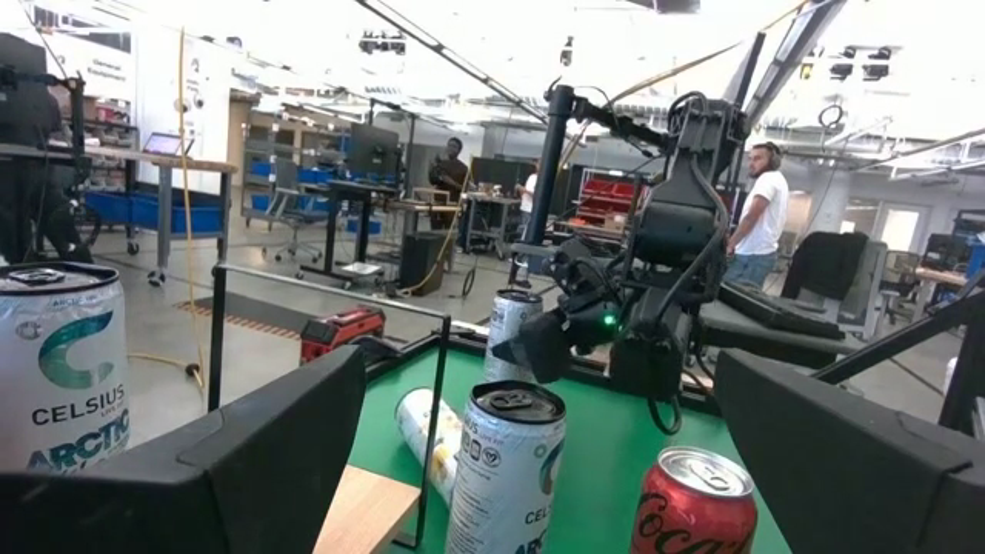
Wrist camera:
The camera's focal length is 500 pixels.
Scanning the photo from the right edge inward, does the black-topped can at 514,413 show up earlier than the red can at 696,513? Format: JSON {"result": "no"}
From the camera's view, a person staring at the black-topped can at 514,413 hears 'look at the red can at 696,513'. Which way do they turn, left or right? Format: JSON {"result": "right"}
